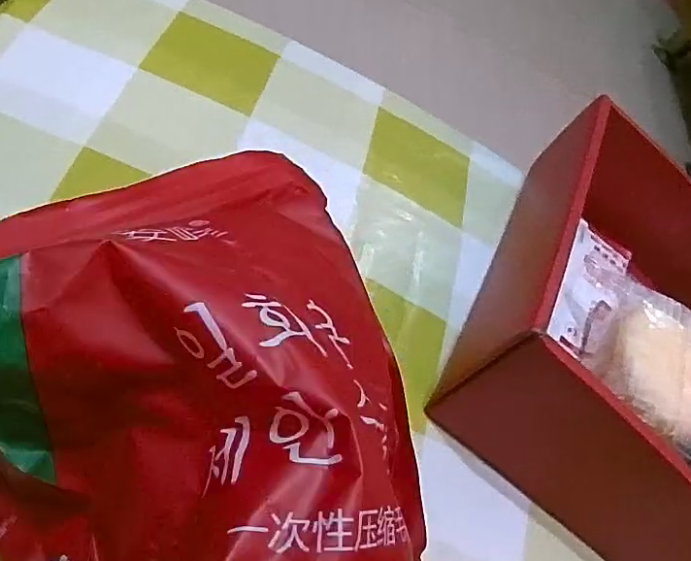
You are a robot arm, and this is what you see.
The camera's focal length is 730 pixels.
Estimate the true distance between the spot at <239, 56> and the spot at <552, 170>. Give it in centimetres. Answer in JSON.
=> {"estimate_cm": 15.7}
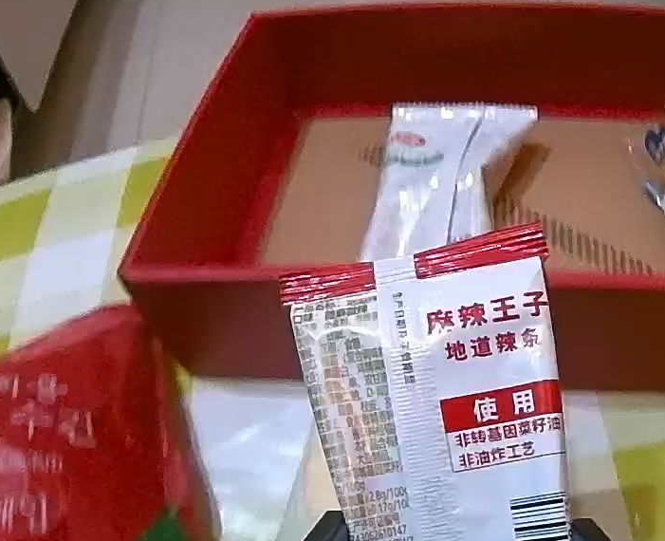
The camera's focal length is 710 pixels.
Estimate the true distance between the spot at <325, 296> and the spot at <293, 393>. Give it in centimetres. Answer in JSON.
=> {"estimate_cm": 14.5}
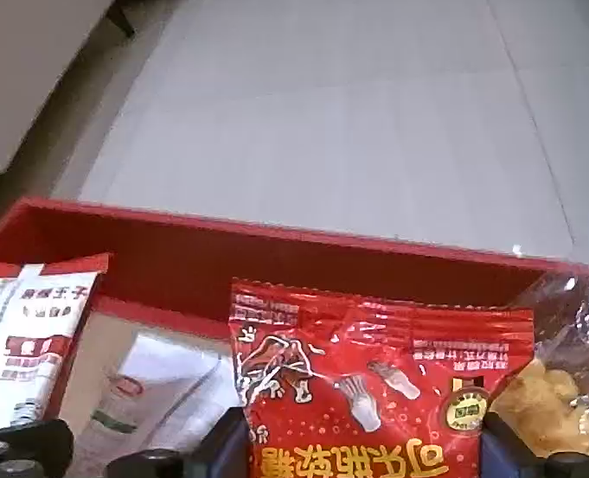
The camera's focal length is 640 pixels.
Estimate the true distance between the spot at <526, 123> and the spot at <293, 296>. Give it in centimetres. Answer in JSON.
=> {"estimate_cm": 73.5}
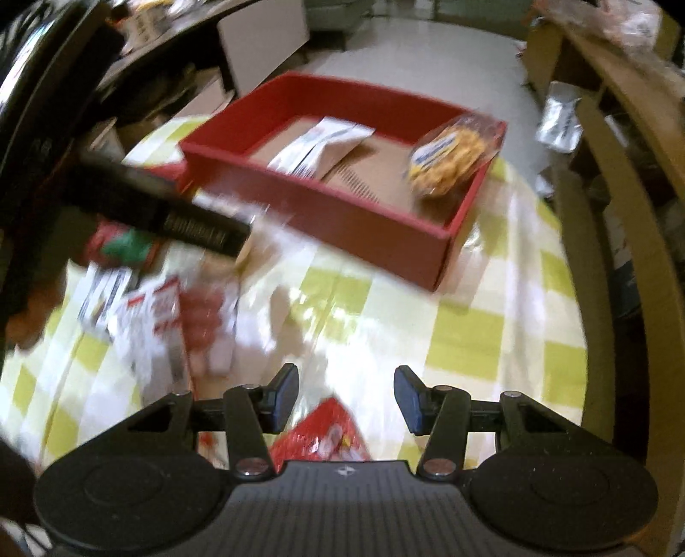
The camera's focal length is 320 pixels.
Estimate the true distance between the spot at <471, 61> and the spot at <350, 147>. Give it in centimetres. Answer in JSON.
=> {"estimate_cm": 130.6}
